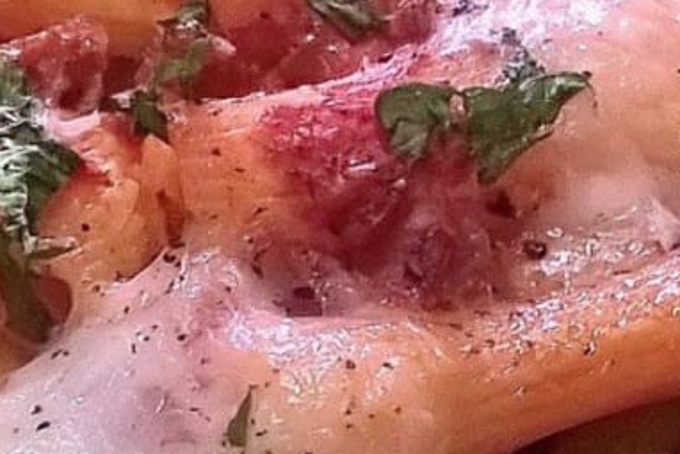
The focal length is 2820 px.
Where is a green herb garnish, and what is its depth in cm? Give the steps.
Location: (18, 191)
Edge pixels: (8, 56), (25, 337)
Apparent size = sqrt((25 - 8)**2 + (337 - 56)**2) = 282 px
True size ~ 2.8 cm
Depth = focal length * true size / apparent size = 2820 * 2.8 / 282 = 28.0 cm
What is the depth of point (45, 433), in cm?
27.2
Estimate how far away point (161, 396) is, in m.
0.271
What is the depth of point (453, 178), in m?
0.280
